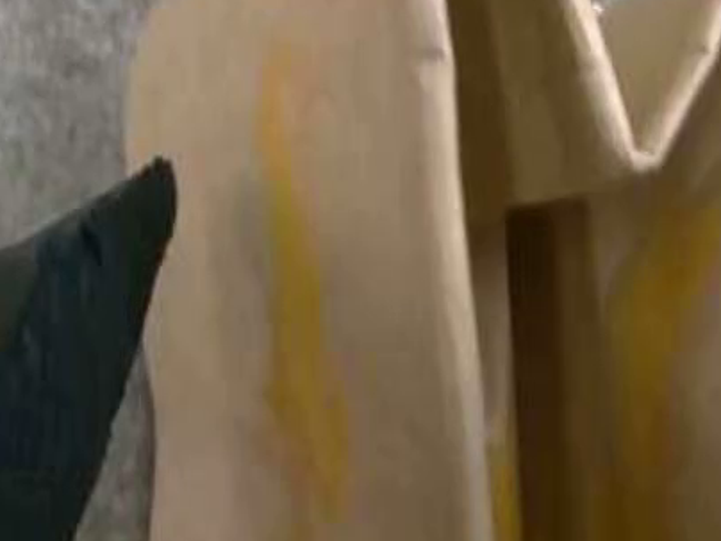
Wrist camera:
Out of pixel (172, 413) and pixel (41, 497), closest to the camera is pixel (41, 497).
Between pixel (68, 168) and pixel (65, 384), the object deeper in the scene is pixel (68, 168).
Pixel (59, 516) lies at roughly 97 mm from the camera.
